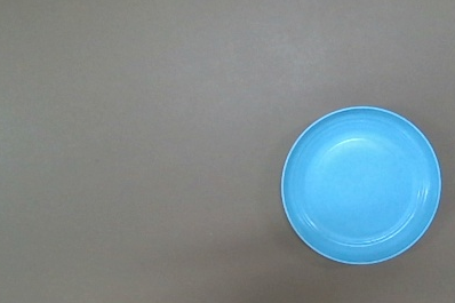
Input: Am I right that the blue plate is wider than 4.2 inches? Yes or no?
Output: yes
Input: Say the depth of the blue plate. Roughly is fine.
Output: 22 inches
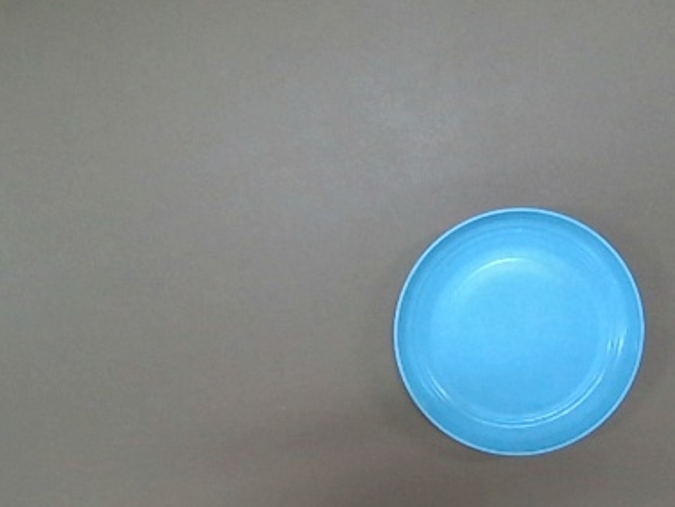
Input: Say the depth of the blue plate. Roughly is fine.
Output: 22 inches
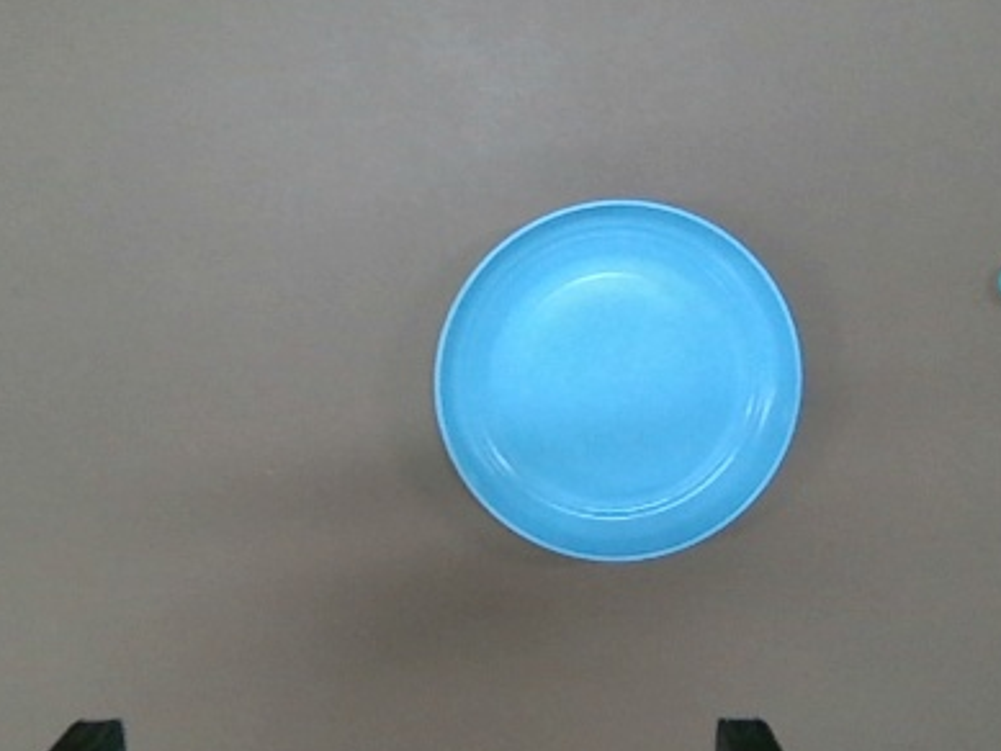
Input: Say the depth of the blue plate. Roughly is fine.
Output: 22 inches
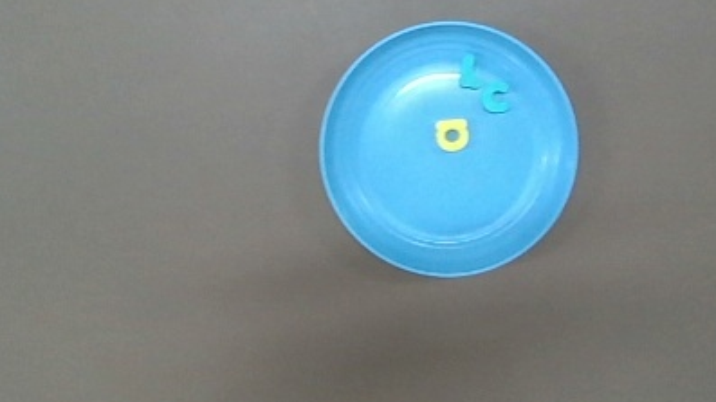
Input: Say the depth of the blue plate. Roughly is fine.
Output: 22 inches
